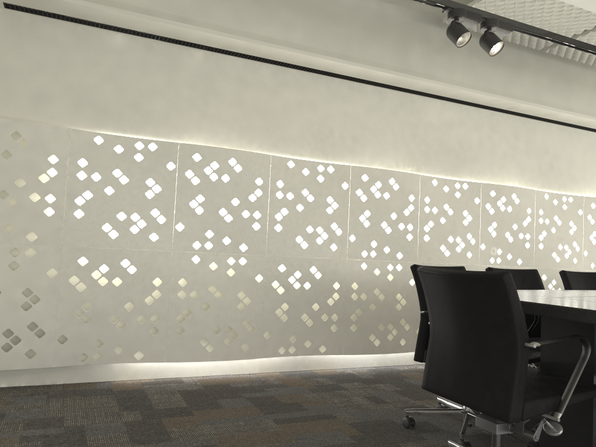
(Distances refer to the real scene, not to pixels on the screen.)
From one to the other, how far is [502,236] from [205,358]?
100 inches

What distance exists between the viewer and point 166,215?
3051mm

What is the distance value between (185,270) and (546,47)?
3.31 metres

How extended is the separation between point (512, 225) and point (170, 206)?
9.03 feet

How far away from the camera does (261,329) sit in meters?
3.27

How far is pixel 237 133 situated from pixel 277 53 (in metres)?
0.56

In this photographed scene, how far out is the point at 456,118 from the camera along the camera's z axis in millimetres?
4073

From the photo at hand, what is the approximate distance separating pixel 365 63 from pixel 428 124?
0.69 m

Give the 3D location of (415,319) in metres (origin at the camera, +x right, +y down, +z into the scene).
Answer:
(0.86, 0.70, 3.77)

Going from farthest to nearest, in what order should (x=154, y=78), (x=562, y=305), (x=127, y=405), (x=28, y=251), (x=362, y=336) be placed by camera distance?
(x=362, y=336) > (x=154, y=78) > (x=28, y=251) > (x=127, y=405) > (x=562, y=305)

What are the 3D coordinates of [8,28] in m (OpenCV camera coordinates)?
(-1.57, -1.06, 2.80)

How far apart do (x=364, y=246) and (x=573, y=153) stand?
7.77 ft

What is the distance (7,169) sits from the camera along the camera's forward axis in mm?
2713

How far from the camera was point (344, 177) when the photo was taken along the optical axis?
11.7 feet

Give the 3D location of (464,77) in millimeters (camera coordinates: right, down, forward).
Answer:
(1327, -1164, 4122)

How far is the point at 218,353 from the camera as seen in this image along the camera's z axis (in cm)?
314

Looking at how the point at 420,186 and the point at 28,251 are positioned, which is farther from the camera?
the point at 420,186

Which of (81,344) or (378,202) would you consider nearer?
(81,344)

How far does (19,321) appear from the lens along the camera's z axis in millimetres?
2713

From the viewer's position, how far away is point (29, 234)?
280 cm

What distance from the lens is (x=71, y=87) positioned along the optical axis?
2.92 metres

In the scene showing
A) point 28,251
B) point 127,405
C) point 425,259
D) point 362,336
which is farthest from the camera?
point 425,259

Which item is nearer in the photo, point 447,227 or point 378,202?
point 378,202
